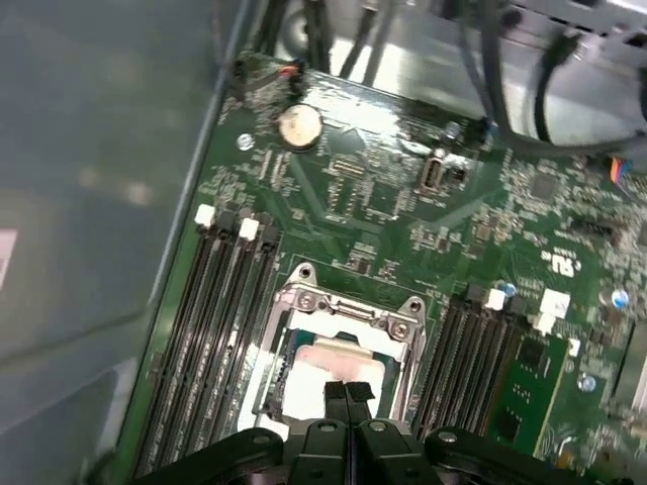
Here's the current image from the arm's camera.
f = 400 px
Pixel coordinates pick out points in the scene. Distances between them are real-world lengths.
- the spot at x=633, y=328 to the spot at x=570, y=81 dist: 13 centimetres
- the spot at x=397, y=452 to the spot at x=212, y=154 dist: 15 centimetres
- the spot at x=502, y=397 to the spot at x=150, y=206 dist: 18 centimetres
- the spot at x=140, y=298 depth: 17 centimetres
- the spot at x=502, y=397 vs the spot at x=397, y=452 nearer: The spot at x=397, y=452
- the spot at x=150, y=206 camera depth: 16 centimetres
